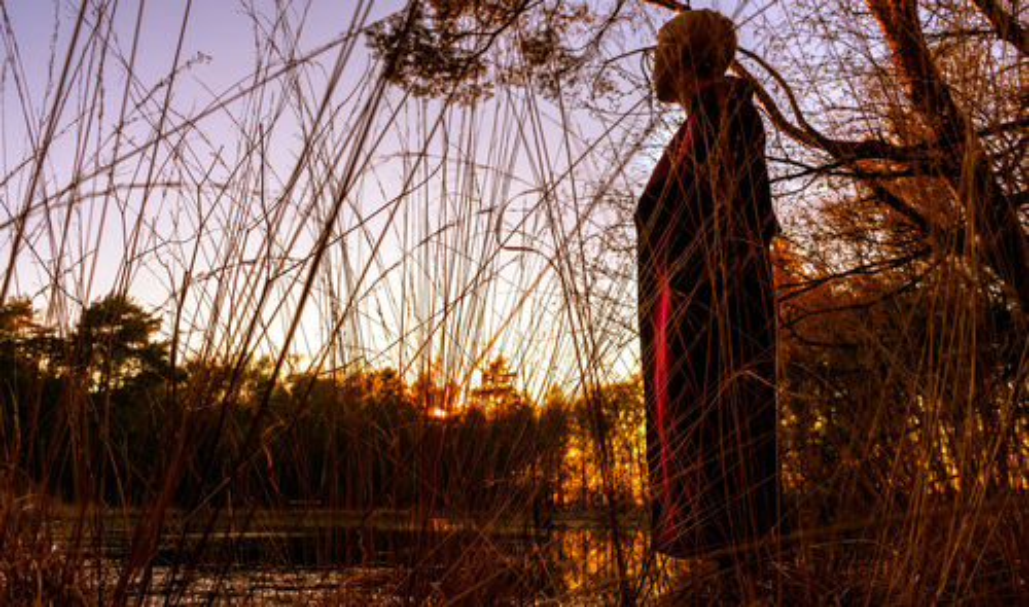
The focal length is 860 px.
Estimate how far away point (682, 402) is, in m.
2.690
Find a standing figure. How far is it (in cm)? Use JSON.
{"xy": [706, 303], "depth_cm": 264.2}
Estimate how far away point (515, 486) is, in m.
2.362
